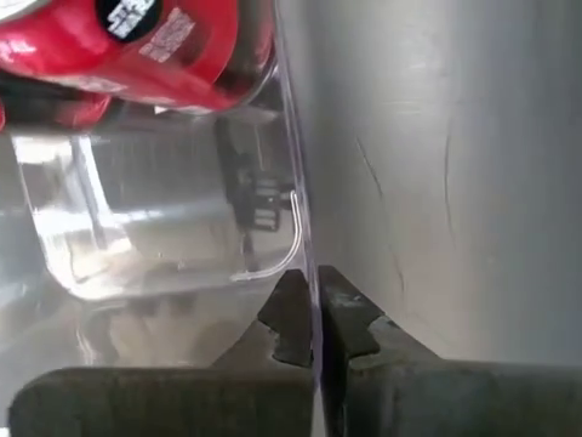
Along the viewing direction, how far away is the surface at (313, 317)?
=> 0.082 m
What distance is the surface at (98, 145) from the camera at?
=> 0.195 m
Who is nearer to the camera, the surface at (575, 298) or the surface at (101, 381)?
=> The surface at (101, 381)
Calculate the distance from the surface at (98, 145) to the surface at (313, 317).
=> 0.164 m
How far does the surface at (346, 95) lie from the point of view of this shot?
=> 0.193 m
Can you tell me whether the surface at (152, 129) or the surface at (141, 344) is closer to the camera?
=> The surface at (152, 129)
